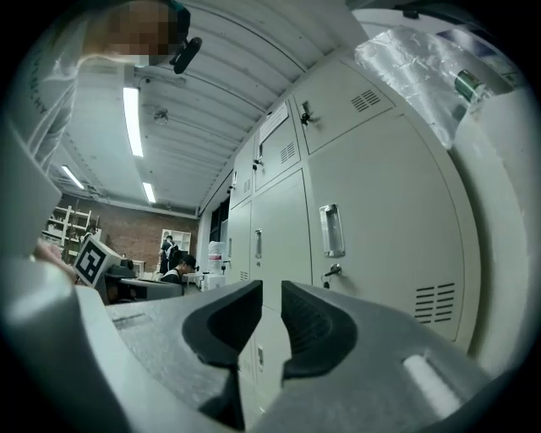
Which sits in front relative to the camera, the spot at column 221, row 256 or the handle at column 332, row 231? The handle at column 332, row 231.
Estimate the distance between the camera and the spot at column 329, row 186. Approximately 0.28 metres.
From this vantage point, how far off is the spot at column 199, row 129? Approximately 1.60 metres.
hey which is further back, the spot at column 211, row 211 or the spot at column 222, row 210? The spot at column 211, row 211.
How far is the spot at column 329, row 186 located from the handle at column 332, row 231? Approximately 0.11 metres.
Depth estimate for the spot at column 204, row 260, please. Approximately 3.74 metres.
